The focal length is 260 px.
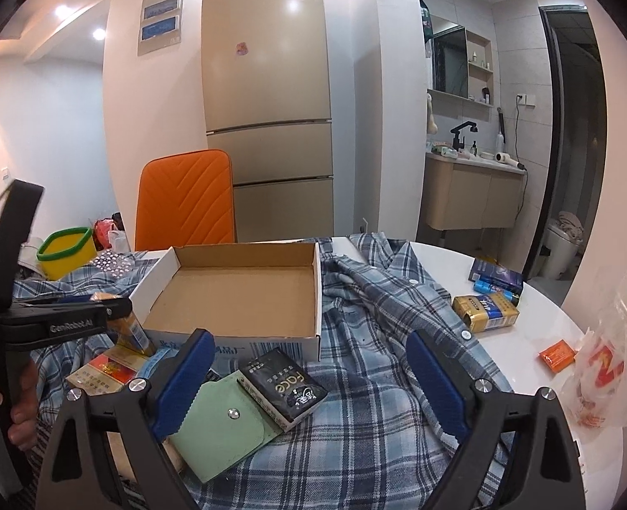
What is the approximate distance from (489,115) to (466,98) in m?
0.30

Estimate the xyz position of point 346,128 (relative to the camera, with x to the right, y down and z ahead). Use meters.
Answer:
(0.202, -0.777, 1.434)

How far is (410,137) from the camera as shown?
3.478 feet

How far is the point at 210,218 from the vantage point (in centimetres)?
62.5

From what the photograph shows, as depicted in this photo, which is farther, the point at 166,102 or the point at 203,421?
the point at 166,102

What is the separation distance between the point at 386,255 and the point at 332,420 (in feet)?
0.91

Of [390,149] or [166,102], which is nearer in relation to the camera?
[390,149]

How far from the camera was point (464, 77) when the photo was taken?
1192 mm

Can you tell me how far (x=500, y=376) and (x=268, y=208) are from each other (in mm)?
1026

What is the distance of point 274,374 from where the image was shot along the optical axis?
0.630 feet

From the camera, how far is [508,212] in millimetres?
1300

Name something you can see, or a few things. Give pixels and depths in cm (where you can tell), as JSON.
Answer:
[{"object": "green wallet", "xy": [223, 434], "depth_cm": 15.2}, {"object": "black tissue pack", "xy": [286, 388], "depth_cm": 18.4}, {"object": "box", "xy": [235, 296], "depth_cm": 32.9}, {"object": "gold pack", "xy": [486, 312], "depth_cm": 24.9}, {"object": "orange packet", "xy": [557, 356]}, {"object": "white table", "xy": [532, 329]}]

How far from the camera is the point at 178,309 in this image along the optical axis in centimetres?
30.2

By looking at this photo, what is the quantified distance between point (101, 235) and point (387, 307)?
3.01 m

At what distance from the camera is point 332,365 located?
22.0cm

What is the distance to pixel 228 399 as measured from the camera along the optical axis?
17.9 centimetres

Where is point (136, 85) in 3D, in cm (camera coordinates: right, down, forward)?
(-112.1, -108.3, 106.8)

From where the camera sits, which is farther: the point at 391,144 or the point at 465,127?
the point at 465,127
